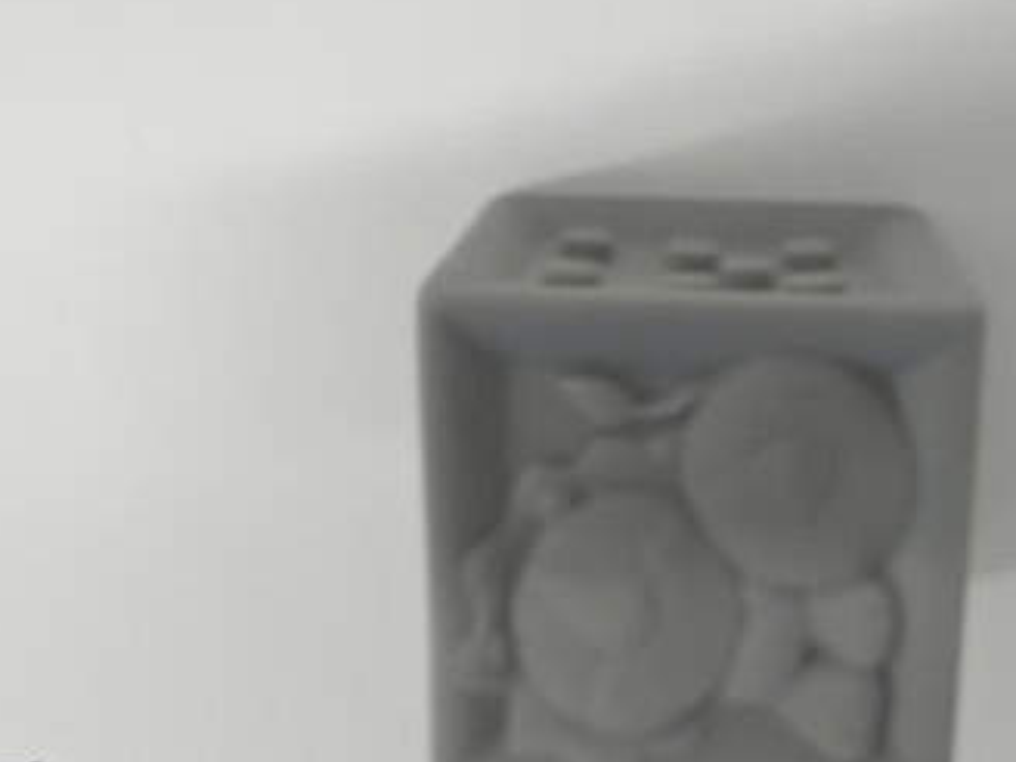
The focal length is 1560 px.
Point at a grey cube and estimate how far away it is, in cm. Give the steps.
Pixel: (704, 401)
Edges: (428, 492), (970, 502)
Span in pixels = √((970 - 428)² + (502 - 492)²) = 542 px
Real span ≈ 5.3 cm
Distance from the camera = focal length × real span / span in pixels = 1560 × 5.3 / 542 = 15.3 cm
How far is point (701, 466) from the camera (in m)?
0.155
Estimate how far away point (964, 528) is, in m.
0.156
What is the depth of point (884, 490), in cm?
15.4
